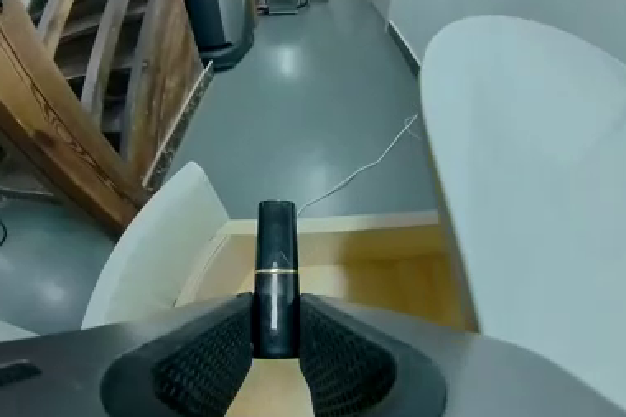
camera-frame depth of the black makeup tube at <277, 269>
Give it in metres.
Looks like 0.115 m.
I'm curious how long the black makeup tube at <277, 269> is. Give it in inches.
My estimate is 3.0 in.
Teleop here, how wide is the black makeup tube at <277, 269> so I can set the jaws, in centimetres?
2.1 cm wide.
